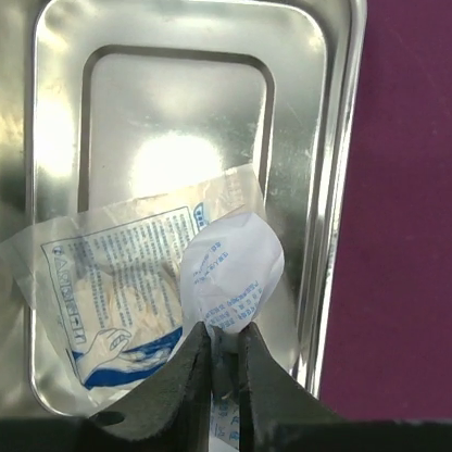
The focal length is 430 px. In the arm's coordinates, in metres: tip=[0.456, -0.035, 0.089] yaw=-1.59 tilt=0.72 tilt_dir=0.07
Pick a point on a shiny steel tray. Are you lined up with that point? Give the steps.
Shiny steel tray: pixel (99, 99)
Where the gripper would land if it went straight down: (229, 327)
Offset right in the image ~ -0.073 m
Offset up in the image ~ 0.094 m
Image right, in the arm's axes = (cos(yaw), sin(yaw)) = (cos(-1.59), sin(-1.59)) = (-0.019, -1.000)
Image up, in the arm's axes = (-sin(yaw), cos(yaw)) = (1.000, -0.019)
Move = offset right * image right + offset up * image up = -0.073 * (-0.019, -1.000) + 0.094 * (1.000, -0.019) = (0.095, 0.071) m
New position = tip + move = (0.456, -0.035) + (0.095, 0.071) = (0.551, 0.036) m
Length of the move = sqrt(0.095**2 + 0.071**2) = 0.119 m
Lined up (within 0.02 m)? 0.119 >= 0.02, so no
